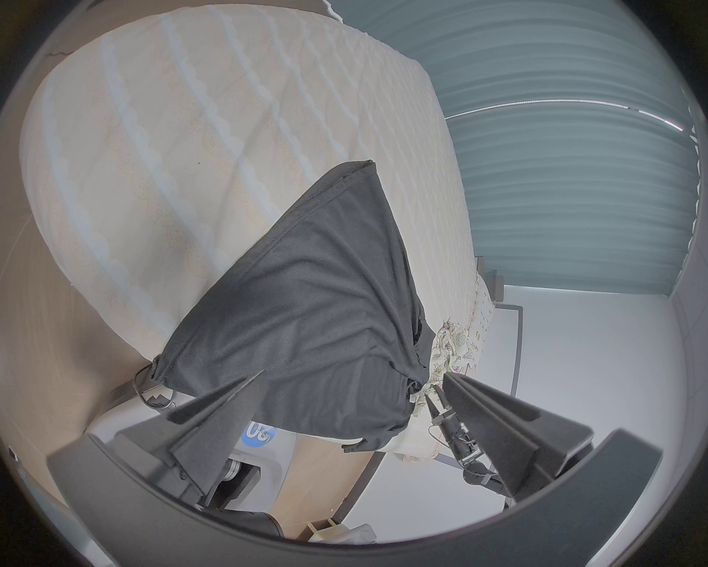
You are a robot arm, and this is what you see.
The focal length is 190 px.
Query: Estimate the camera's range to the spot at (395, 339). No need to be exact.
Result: 0.40 metres
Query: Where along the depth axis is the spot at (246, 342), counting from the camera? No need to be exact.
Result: 0.17 metres
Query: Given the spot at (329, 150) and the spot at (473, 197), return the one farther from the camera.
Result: the spot at (473, 197)
